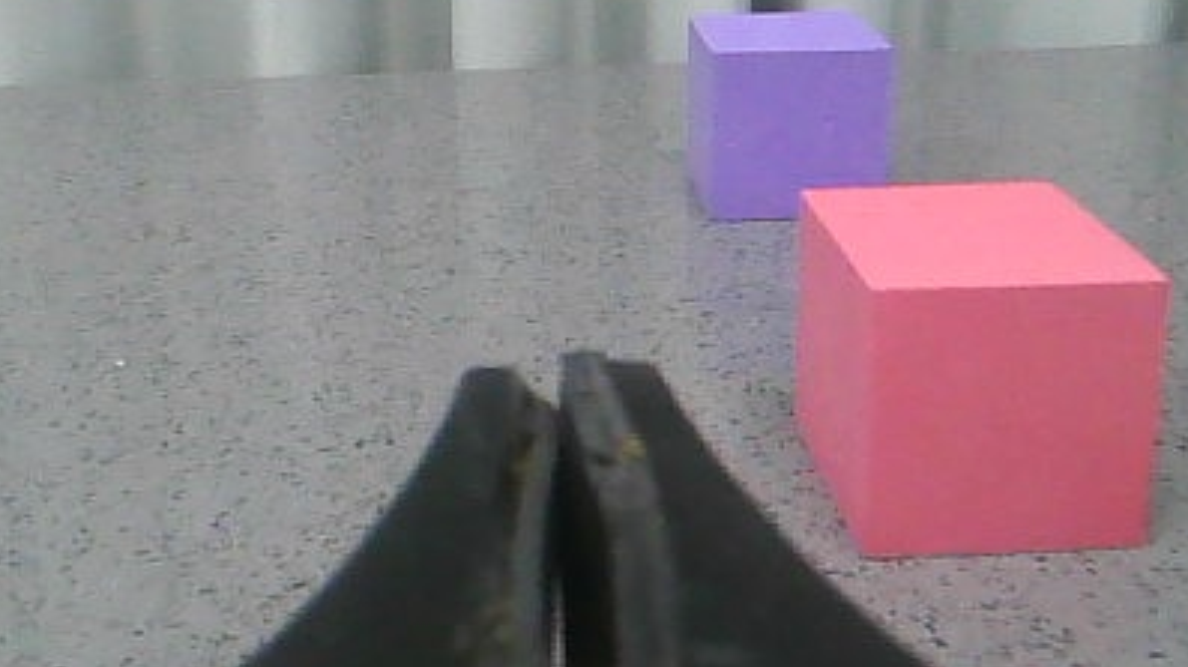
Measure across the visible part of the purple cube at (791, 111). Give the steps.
True size ≈ 7.5 cm
Opposite edges: (791, 13), (791, 216)
Size in pixels = 216 − 13 = 203 px
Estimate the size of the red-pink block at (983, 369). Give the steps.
True size ≈ 8.2 cm
Opposite edges: (983, 186), (983, 551)
Size in pixels = 551 − 186 = 365 px
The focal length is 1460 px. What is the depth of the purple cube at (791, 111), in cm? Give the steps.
Distance from the camera = focal length × true size ÷ size in pixels = 1460 × 7.5 ÷ 203 = 53.9 cm
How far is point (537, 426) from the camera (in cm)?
10.5
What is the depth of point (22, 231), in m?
0.510
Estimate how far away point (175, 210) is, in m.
0.527
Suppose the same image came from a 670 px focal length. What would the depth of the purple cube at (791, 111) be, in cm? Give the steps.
Distance from the camera = focal length × true size ÷ size in pixels = 670 × 7.5 ÷ 203 = 24.8 cm
